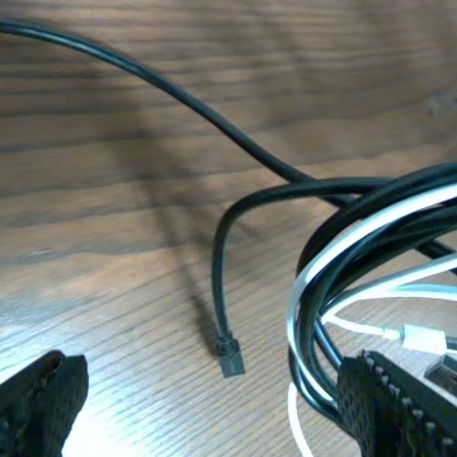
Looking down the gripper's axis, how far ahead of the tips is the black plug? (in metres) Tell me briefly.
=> Still 0.078m.
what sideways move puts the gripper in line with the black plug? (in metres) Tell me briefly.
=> 0.007m to the right or so.
